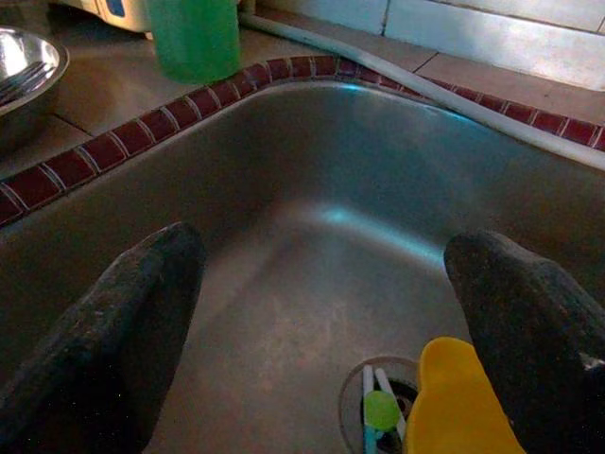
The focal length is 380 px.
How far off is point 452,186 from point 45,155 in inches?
10.80

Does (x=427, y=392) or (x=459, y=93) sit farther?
(x=459, y=93)

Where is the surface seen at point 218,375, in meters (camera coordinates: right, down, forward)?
(-0.063, 0.114, 0.279)

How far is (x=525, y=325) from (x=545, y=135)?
224 millimetres

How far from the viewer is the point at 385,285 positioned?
13.15 inches

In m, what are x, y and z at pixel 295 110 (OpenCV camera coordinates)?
(-0.007, -0.093, 0.315)

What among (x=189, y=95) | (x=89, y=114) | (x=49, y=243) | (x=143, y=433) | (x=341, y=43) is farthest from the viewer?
(x=341, y=43)

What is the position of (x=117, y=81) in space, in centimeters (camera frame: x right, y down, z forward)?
(-13.2, -9.9, 26.5)

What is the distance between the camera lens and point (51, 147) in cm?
20.9

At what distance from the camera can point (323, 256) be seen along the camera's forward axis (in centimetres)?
35.3

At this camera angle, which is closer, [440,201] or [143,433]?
[143,433]

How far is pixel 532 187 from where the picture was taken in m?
0.263

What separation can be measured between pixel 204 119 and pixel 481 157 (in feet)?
0.652

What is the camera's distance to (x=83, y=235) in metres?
0.212

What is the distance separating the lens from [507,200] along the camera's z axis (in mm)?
278

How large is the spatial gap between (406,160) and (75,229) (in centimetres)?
23.9

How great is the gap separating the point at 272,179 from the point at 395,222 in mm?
118

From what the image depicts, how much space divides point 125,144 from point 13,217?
0.227 ft

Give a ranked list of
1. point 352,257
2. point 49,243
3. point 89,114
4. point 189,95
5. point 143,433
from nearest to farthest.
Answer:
point 143,433
point 49,243
point 89,114
point 189,95
point 352,257

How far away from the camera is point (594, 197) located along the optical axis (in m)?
0.244

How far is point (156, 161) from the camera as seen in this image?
0.236 metres

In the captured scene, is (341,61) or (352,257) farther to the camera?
(352,257)

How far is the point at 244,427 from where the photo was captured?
10.08 inches
